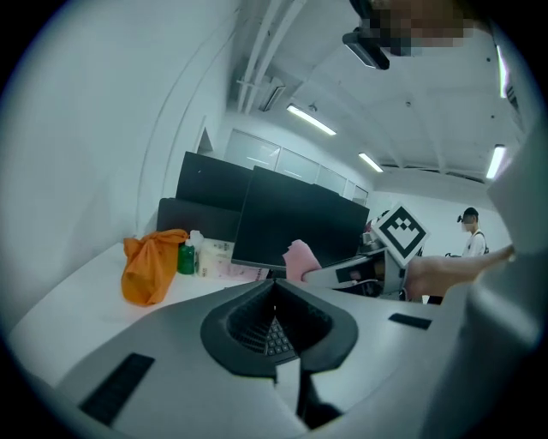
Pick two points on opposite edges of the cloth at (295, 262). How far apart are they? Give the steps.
Real size ≈ 5.0 cm
Opposite edges: (286, 268), (311, 252)
Apparent size = √((311 − 286)² + (268 − 252)²) = 30 px
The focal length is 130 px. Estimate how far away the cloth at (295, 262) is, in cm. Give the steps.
Distance = focal length × real size / apparent size = 130 × 5.0 / 30 = 21.7 cm
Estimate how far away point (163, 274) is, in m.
0.276
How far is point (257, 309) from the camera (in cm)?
8.0
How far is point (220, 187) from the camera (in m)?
0.573
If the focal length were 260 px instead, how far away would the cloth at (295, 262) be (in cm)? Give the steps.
Distance = focal length × real size / apparent size = 260 × 5.0 / 30 = 43.3 cm
